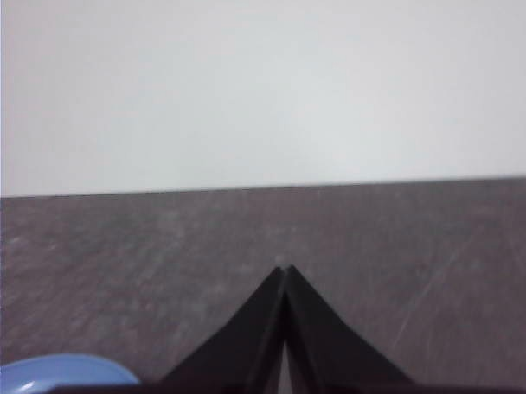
Turning the image 90 degrees clockwise, in which half would the blue plate at <33, 376> land, bottom or top?
=> top
Would tapping the faint scratch at <458, 251> from the left move it closer to the middle of the image?
=> no
If someone blew on the faint scratch at <458, 251> from the side facing the middle of the photo, which way would it drift in the image, right or left?
=> right
